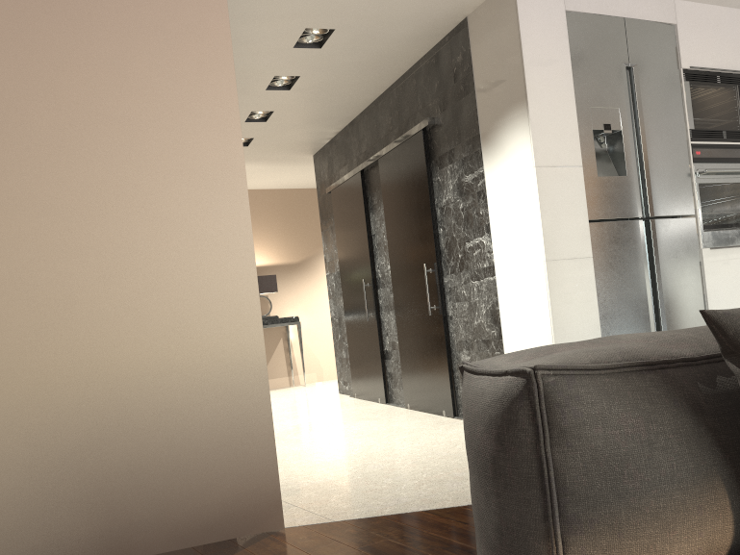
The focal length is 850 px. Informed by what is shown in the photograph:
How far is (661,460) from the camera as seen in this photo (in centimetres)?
103

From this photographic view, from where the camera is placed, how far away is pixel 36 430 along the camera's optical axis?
3.06 m

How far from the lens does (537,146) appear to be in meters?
4.49

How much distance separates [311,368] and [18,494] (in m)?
7.96

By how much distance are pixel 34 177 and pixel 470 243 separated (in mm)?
2871

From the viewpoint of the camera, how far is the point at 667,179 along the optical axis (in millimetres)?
4898

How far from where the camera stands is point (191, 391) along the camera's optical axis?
126 inches

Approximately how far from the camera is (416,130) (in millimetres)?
5965

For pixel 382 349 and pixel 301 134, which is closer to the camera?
pixel 382 349

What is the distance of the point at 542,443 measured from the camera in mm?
1062

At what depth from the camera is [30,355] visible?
3068 millimetres

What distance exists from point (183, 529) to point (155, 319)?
0.77 meters

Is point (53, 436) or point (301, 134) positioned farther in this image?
point (301, 134)

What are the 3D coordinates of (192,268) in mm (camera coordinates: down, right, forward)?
(-31, -647, 3241)

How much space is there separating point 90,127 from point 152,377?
918 millimetres

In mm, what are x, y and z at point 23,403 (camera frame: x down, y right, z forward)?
(432, -1172, 3051)

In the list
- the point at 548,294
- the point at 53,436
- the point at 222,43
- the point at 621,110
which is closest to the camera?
the point at 53,436

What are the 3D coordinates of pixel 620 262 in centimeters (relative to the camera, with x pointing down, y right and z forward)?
(-9, 142, 468)

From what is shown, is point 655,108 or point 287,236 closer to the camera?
point 655,108

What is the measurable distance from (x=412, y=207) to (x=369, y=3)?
1754 mm

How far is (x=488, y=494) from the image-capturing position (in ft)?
3.78

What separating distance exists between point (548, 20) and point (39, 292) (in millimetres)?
2977

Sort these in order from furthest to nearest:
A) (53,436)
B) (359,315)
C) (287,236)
(287,236) > (359,315) > (53,436)
